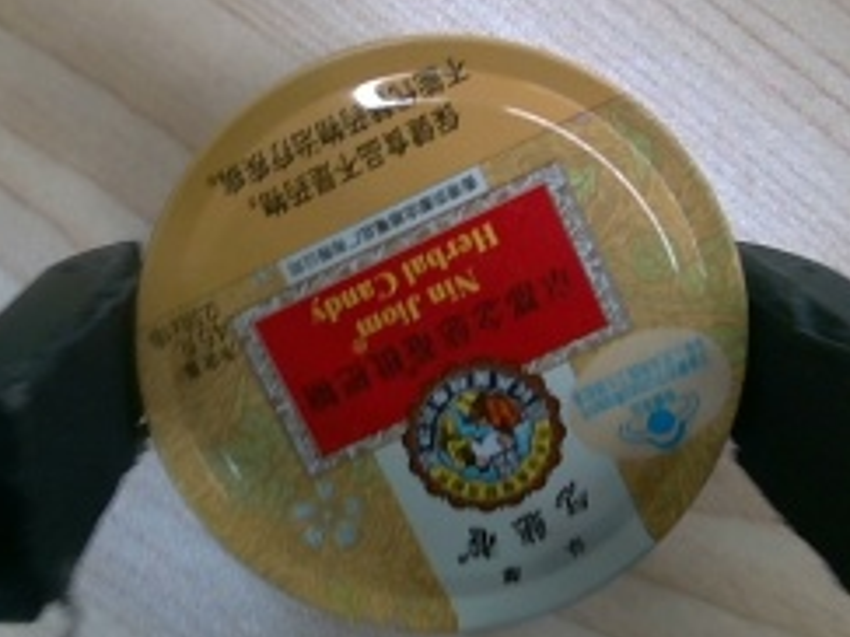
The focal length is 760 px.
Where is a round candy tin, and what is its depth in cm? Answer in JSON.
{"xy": [445, 306], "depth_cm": 7.6}
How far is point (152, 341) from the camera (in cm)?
7.9
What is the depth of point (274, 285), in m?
0.076
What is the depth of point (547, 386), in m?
0.077
